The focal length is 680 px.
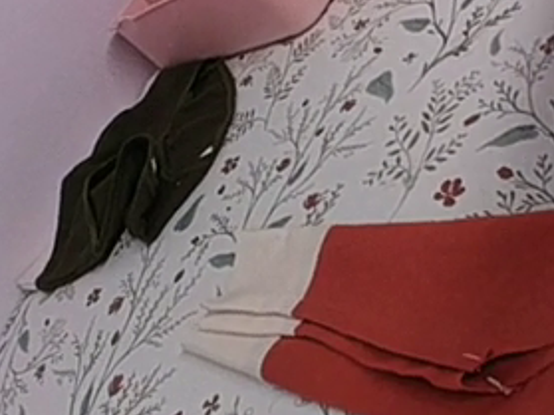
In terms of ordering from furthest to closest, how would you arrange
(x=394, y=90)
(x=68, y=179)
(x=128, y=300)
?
(x=68, y=179), (x=128, y=300), (x=394, y=90)

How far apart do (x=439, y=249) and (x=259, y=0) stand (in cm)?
31.3

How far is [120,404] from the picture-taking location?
0.387 metres

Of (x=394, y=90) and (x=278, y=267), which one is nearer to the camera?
(x=278, y=267)

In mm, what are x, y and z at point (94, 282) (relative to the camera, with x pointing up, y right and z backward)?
(-56, -141, -508)

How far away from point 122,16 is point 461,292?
0.522 metres

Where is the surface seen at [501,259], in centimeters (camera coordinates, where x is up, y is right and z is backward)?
(-2.0, 8.8, -25.6)

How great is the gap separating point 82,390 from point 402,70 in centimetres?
29.2

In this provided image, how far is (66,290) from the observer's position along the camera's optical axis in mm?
536

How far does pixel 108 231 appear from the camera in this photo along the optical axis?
0.506 m

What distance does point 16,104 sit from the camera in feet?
2.011

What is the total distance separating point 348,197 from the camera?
14.40 inches

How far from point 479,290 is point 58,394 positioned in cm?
31.3

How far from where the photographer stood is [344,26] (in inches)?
19.91

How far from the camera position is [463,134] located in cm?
33.8

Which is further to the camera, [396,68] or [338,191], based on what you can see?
[396,68]

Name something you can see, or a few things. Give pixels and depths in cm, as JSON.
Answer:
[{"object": "rust-red underwear", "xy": [527, 328], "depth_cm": 22.9}]

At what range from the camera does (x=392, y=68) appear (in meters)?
0.422
